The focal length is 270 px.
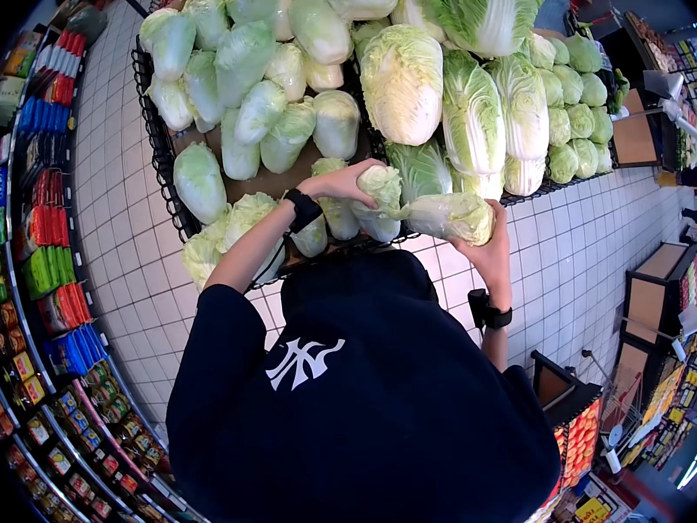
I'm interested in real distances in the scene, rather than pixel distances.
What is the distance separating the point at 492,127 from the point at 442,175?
163 mm

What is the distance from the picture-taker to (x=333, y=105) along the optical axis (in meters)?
0.493

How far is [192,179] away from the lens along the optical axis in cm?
50.6

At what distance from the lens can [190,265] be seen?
489 mm

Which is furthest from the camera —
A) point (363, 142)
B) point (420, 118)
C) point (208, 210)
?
point (363, 142)

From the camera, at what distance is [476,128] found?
1.354 ft

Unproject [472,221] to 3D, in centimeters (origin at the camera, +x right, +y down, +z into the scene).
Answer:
(19.3, -6.3, 38.4)

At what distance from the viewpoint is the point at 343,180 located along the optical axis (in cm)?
46.9

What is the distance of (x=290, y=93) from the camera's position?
49.1 cm

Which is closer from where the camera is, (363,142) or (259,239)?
(259,239)

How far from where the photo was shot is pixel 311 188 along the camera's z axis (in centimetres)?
44.0

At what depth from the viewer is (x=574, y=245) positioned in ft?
5.249

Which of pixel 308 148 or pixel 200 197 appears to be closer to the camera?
pixel 200 197

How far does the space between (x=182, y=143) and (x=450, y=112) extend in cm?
63.5

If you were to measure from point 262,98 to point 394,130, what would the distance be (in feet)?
0.849

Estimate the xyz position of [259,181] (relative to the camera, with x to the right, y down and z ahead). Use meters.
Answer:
(-0.226, -0.200, 0.630)

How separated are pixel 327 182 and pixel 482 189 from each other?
0.392 m

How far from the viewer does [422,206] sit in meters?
0.454

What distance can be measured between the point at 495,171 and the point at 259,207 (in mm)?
515

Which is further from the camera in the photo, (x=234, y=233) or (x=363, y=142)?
(x=363, y=142)

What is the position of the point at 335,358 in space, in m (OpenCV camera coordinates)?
(-0.014, 0.095, 0.252)

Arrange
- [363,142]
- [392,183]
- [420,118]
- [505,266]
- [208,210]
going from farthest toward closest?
1. [363,142]
2. [208,210]
3. [392,183]
4. [420,118]
5. [505,266]

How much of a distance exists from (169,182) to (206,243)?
0.217 m
